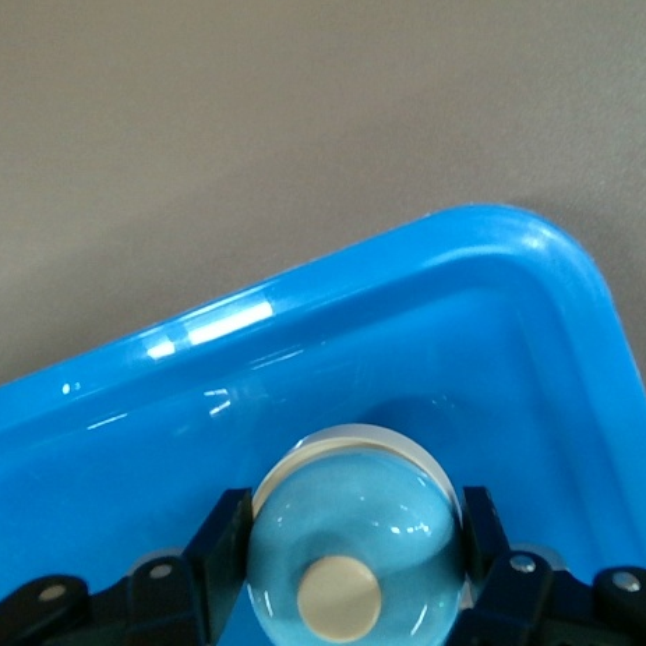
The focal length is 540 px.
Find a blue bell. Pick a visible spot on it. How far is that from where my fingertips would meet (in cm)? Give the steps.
Where the fingertips would meet: at (355, 509), depth ~ 16.4 cm
Blue bell: at (350, 547), depth ~ 12.5 cm
Forward = object depth - fingertip depth = 12.5 - 16.4 = -3.9 cm
Right of the fingertips ~ 0.2 cm
Down from the fingertips ~ -0.6 cm
Distance = sqrt(forward**2 + right**2 + down**2) = sqrt((-3.9)**2 + 0.2**2 + (-0.6)**2) = 4.0 cm
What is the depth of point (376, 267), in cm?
15.3
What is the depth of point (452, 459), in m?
0.18
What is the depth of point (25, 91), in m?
0.21
